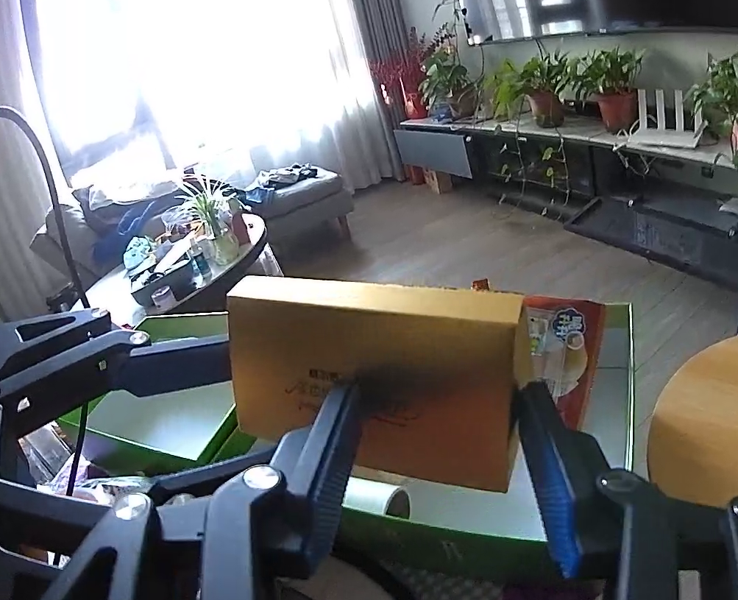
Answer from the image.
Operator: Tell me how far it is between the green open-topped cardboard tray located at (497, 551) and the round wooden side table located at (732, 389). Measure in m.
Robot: 0.39 m
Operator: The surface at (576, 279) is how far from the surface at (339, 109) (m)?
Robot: 1.80 m
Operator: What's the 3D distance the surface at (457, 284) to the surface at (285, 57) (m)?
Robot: 1.75 m
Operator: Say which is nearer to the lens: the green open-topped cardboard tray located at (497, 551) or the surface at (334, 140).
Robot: the green open-topped cardboard tray located at (497, 551)
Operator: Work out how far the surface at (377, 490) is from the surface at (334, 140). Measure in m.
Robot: 2.54 m
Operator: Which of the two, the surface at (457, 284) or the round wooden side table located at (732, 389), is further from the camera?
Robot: the surface at (457, 284)
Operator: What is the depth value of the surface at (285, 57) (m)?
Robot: 2.32 m
